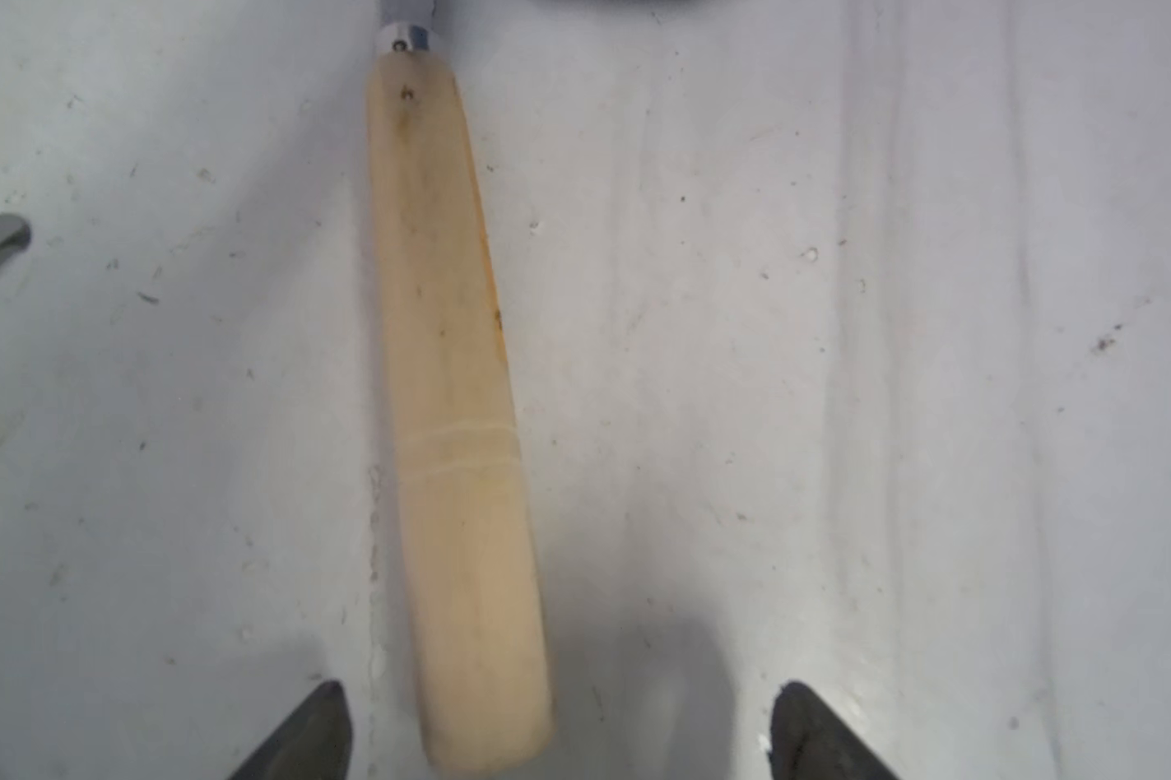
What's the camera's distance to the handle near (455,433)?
Roughly 0.099 m.
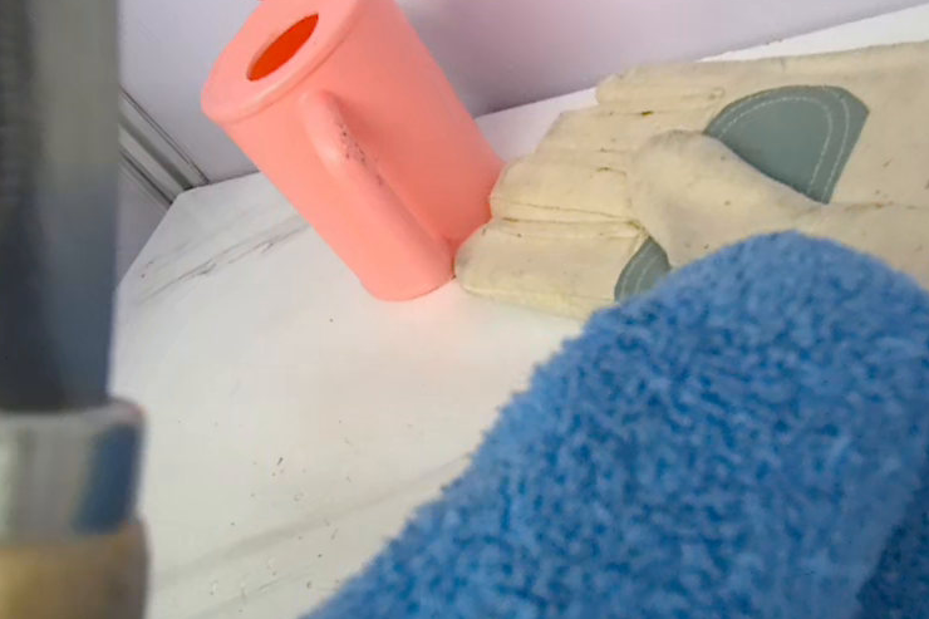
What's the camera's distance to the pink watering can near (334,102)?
Roughly 0.337 m.
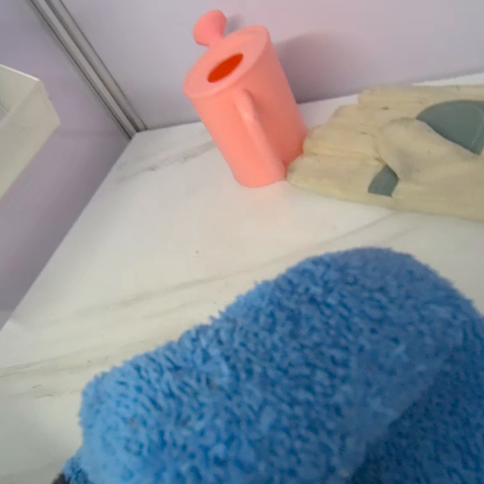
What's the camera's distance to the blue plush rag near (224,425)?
Roughly 0.063 m.
